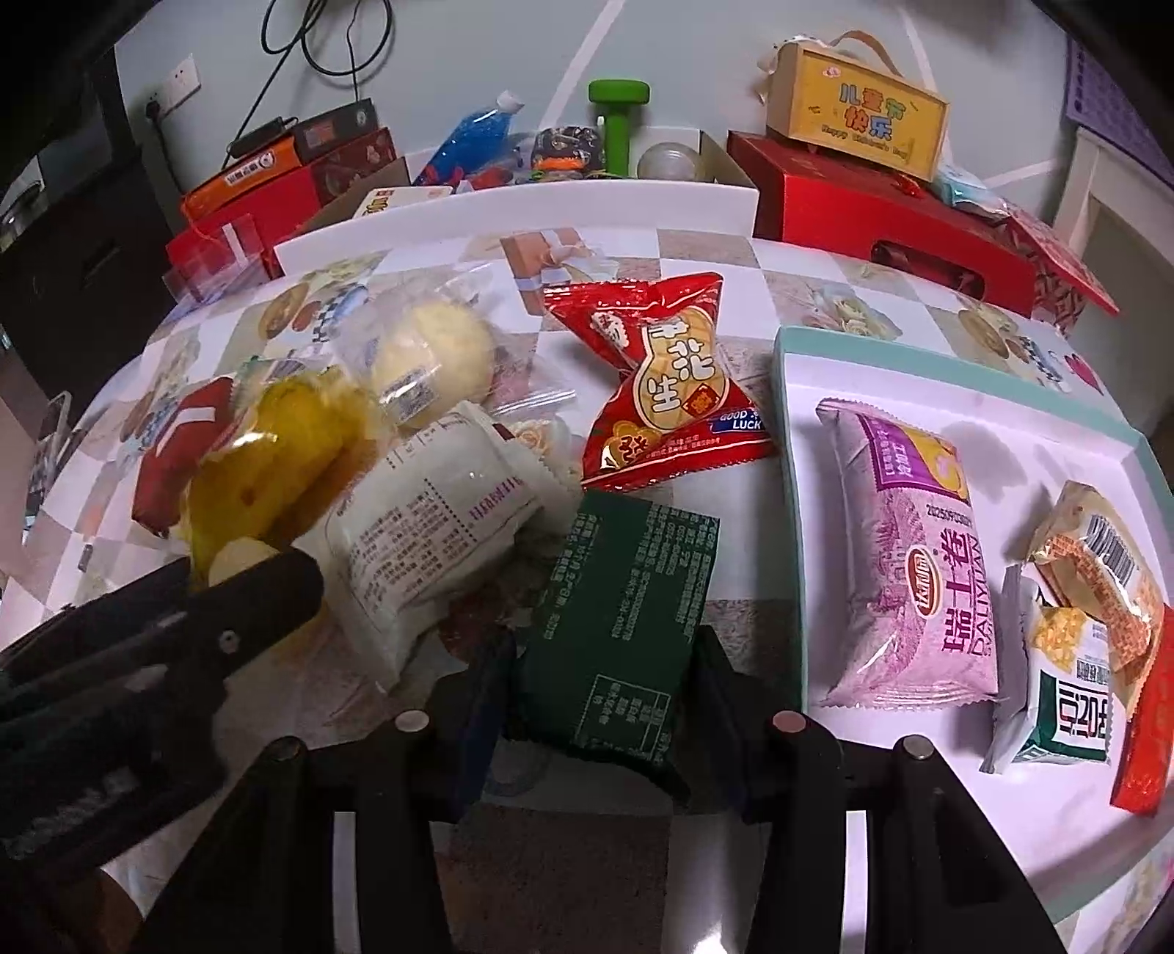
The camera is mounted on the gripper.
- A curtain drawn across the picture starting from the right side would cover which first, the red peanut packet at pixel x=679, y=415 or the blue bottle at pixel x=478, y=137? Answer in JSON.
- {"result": "the red peanut packet"}
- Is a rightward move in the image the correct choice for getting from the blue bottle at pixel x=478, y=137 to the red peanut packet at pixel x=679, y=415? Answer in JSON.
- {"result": "yes"}
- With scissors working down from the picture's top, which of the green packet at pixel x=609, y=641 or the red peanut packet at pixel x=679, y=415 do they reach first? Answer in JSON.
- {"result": "the red peanut packet"}
